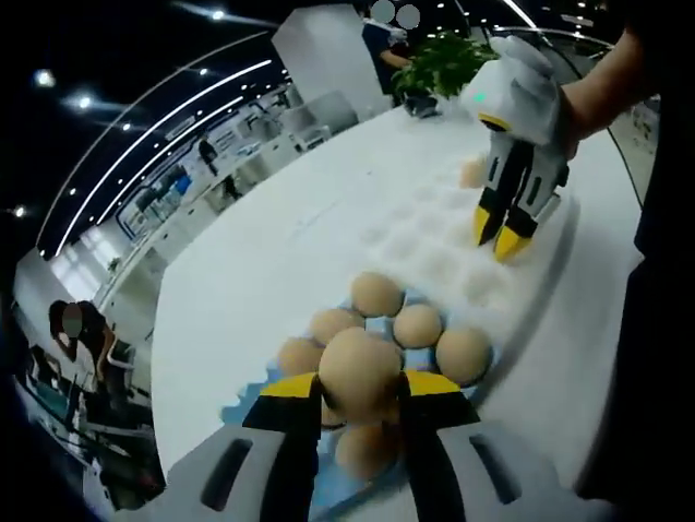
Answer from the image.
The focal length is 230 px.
The spot at pixel <289, 150> — depth? Reply in plain English.
Its depth is about 2.394 m.
how far away is the spot at pixel <264, 98> from the camera in this shot
Reply in plain English.
About 2.921 m.
How far do you reckon the spot at pixel <446, 366> is from the spot at pixel <230, 335>? Reply in plain English.
0.305 m
Between the spot at pixel <273, 83> and the spot at pixel <383, 365>, what's closest to the camera? Reply in plain English.
That would be the spot at pixel <383, 365>.
nearer the camera? the spot at pixel <524, 256> or the spot at pixel <446, 366>
Reply in plain English.
I'd say the spot at pixel <446, 366>.
